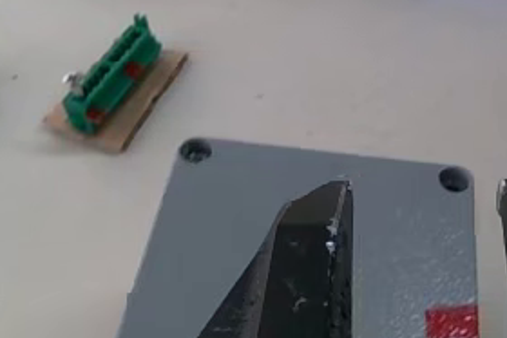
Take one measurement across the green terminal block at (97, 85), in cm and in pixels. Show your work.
True size ≈ 4.3 cm
Edges: (67, 119), (147, 29)
Apparent size = √((147 − 67)² + (119 − 29)²) = 120 px
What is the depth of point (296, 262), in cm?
7.3
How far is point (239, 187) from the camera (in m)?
0.165
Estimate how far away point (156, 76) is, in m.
0.257
